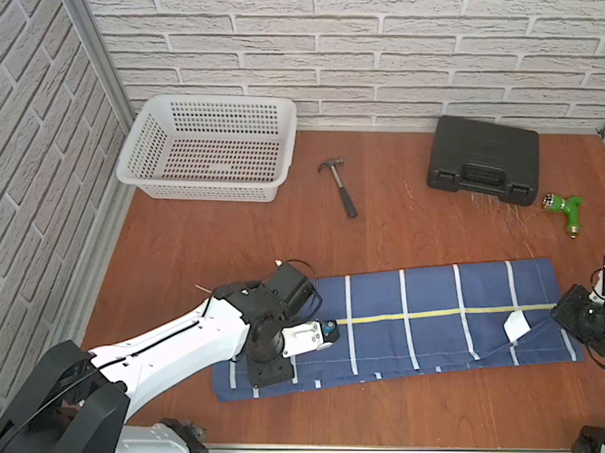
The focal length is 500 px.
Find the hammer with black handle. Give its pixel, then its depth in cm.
(333, 163), 115.0 cm
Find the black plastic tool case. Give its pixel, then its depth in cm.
(502, 160), 110.1 cm
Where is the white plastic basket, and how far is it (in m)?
(183, 146), 1.190 m
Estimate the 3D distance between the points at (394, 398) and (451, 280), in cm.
24.3
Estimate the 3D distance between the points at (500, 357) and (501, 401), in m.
0.070
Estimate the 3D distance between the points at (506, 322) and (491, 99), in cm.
56.9
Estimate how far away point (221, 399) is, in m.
0.841
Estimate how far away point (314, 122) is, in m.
1.256
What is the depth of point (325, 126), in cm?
126.6
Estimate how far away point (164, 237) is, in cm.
104.1
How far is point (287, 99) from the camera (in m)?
1.166
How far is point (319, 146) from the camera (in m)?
1.214
